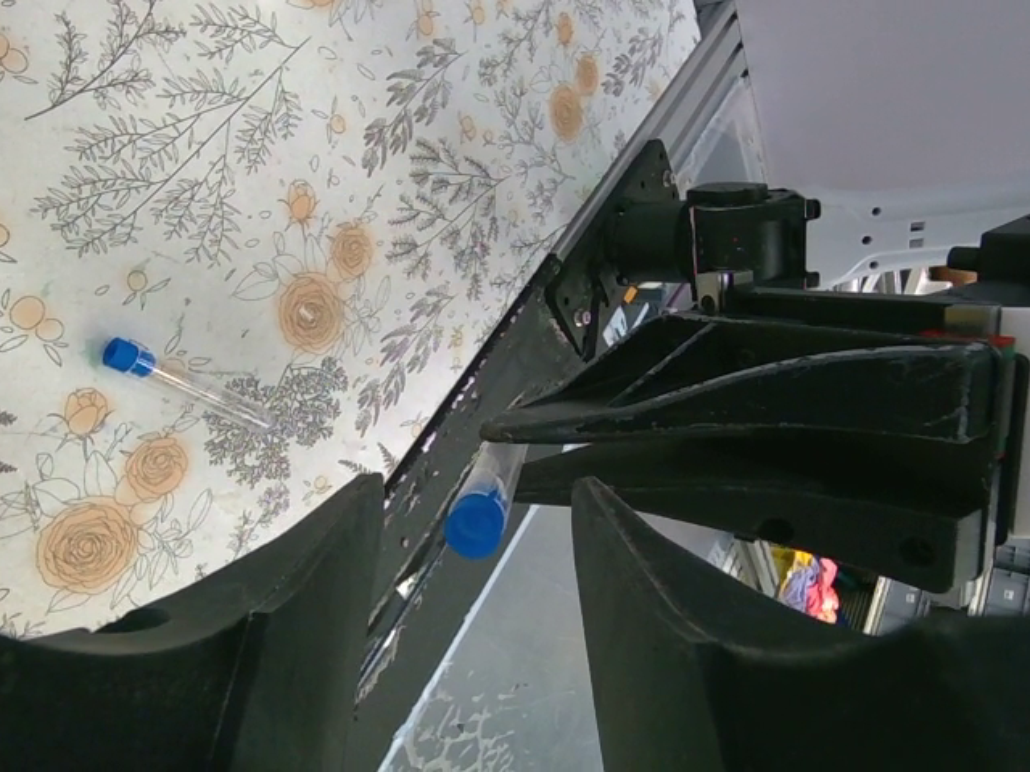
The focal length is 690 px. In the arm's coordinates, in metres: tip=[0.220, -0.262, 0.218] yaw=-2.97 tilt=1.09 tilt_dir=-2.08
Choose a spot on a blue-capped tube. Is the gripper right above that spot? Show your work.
Blue-capped tube: pixel (126, 357)
Where the gripper would land: (92, 403)
Error right in the image ≈ 0.009 m
Error up in the image ≈ 0.019 m
Image right, in the arm's axes = (cos(yaw), sin(yaw)) = (cos(-2.97), sin(-2.97)) = (-0.985, -0.171)
Image up, in the arm's axes = (-sin(yaw), cos(yaw)) = (0.171, -0.985)
Move = error right × image right + error up × image up = 0.009 × (-0.985, -0.171) + 0.019 × (0.171, -0.985) = (-0.006, -0.020) m
Target = tip + move = (0.220, -0.262) + (-0.006, -0.020) = (0.214, -0.282) m
Length of the move = √((-0.006)² + (-0.020)²) = 0.021 m
Lined up (within 0.02 m)? 0.021 ≥ 0.02, so no
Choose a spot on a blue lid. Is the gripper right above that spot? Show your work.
Blue lid: pixel (477, 515)
Where the gripper would land: (92, 403)
Error right in the image ≈ 0.003 m
Error up in the image ≈ -0.009 m
Image right, in the arm's axes = (cos(yaw), sin(yaw)) = (cos(-2.97), sin(-2.97)) = (-0.985, -0.171)
Image up, in the arm's axes = (-sin(yaw), cos(yaw)) = (0.171, -0.985)
Move = error right × image right + error up × image up = 0.003 × (-0.985, -0.171) + (-0.009) × (0.171, -0.985) = (-0.004, 0.008) m
Target = tip + move = (0.220, -0.262) + (-0.004, 0.008) = (0.216, -0.254) m
Length of the move = √((-0.004)² + 0.008²) = 0.009 m
Lined up (within 0.02 m)? 0.009 < 0.02, so yes
